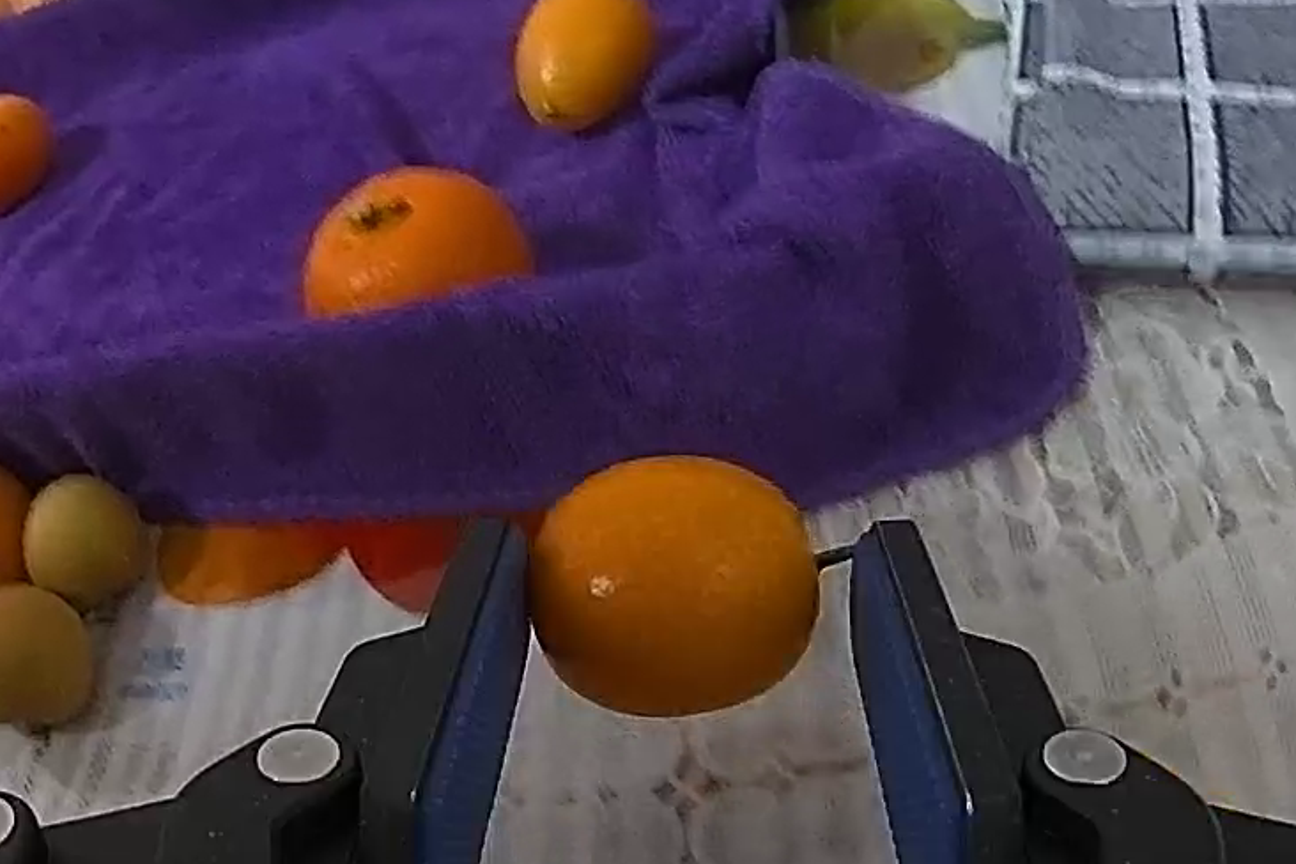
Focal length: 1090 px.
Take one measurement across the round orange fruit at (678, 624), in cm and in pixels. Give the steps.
True span ≈ 2.9 cm
Endpoints: (664, 460), (687, 715)
Span in pixels = √((687 - 664)² + (715 - 460)²) = 256 px
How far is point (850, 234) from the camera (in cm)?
15.9
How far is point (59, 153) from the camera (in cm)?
32.0
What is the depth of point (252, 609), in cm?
17.7
